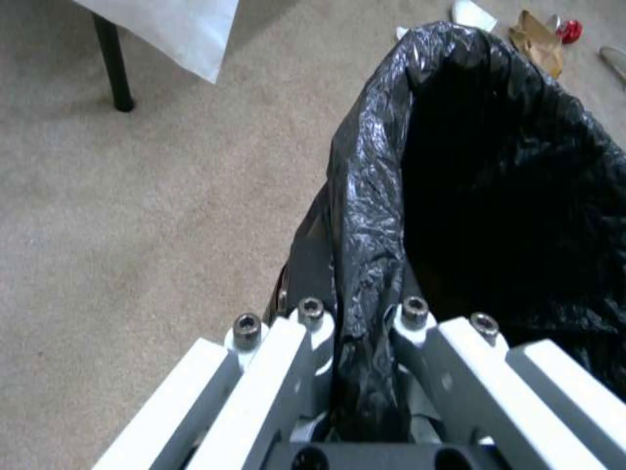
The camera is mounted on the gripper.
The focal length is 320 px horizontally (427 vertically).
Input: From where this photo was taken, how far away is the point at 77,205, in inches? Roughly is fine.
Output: 17 in
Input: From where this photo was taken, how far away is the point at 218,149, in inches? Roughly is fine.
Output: 22 in
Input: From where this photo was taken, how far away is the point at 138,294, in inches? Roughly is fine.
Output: 17 in
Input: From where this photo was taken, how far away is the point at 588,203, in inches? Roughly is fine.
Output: 8 in
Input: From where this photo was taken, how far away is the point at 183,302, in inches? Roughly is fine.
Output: 17 in
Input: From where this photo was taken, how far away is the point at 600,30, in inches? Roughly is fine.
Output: 49 in
